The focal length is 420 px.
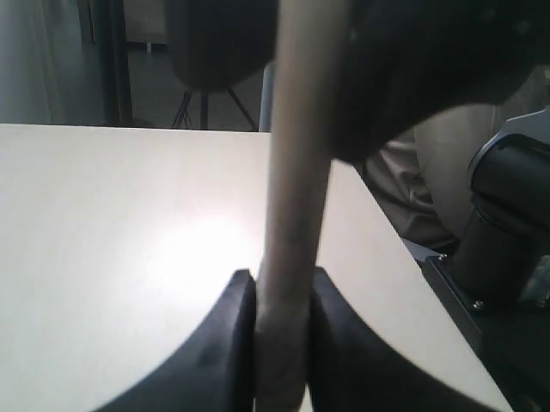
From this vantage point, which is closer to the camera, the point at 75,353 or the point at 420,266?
the point at 75,353

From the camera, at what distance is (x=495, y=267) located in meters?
0.42

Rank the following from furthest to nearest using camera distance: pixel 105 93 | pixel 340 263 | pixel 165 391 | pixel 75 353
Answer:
pixel 105 93 → pixel 340 263 → pixel 75 353 → pixel 165 391

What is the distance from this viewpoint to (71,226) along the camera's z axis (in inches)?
19.85

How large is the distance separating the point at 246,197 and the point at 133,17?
306.7 centimetres

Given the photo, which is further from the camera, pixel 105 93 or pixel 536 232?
pixel 105 93

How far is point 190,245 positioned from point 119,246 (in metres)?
0.08

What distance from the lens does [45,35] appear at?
1.08 meters

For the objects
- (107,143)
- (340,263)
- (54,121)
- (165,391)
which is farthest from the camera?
(54,121)

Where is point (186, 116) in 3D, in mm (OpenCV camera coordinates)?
(-426, -349, 2085)

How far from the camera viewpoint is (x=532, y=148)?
1.280ft

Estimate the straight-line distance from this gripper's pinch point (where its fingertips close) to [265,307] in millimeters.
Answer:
31

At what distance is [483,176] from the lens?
1.343ft

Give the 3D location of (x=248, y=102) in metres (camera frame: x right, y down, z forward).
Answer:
(-0.152, -0.522, 2.605)

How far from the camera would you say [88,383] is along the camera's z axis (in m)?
0.34

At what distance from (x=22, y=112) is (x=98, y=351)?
2.757ft

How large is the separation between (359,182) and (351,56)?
616 mm

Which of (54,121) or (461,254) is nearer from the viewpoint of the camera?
(461,254)

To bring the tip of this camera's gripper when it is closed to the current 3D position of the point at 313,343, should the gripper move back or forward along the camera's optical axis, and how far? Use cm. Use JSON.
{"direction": "back", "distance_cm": 2.6}

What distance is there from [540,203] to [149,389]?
0.39 m

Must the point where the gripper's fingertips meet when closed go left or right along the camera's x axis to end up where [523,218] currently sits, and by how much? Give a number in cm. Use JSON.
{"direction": "right", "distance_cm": 22.6}

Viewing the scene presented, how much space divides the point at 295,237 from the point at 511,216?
0.38 m

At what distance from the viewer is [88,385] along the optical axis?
1.110 ft

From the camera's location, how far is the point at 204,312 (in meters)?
0.41

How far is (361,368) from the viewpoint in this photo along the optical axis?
0.07 meters

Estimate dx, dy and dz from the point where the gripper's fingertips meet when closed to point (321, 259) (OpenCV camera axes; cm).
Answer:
(5.5, 5.3, 37.6)

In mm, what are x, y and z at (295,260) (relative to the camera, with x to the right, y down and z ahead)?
(4, 14, 82)
